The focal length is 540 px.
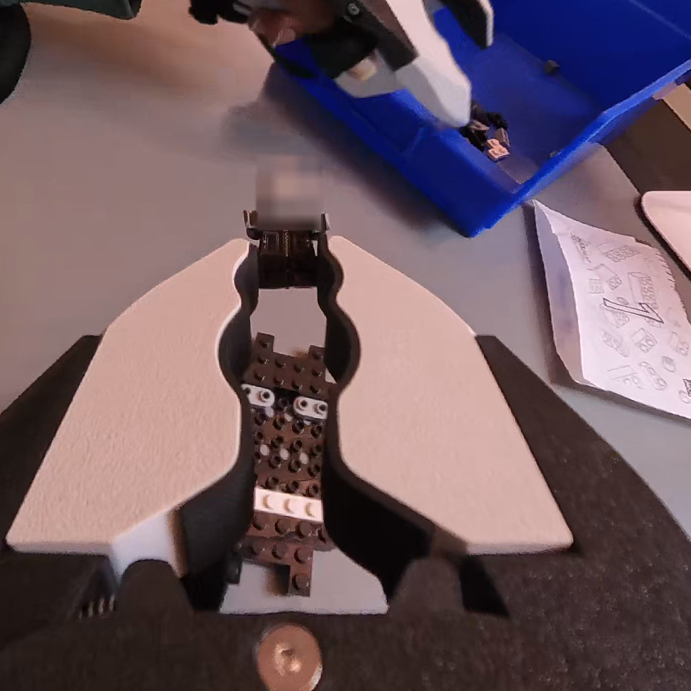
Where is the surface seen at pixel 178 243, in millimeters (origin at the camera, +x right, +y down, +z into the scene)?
(-81, -50, 249)

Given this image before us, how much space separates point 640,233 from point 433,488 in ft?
1.28

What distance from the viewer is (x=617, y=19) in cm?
44.3

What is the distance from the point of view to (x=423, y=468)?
0.08m

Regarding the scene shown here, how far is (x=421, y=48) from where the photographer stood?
0.773ft

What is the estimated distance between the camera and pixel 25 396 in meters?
0.08

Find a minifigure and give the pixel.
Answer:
[287, 242]

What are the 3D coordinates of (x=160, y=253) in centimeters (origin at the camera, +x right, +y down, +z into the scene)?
(-8.7, -4.4, 24.3)

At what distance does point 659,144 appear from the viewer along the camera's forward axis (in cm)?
48.7

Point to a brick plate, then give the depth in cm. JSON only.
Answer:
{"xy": [284, 459], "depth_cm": 21.8}

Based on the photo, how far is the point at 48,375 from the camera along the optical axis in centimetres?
8.4

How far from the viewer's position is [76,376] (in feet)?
0.28

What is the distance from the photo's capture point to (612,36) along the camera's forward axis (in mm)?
451

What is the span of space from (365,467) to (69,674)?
0.04 meters
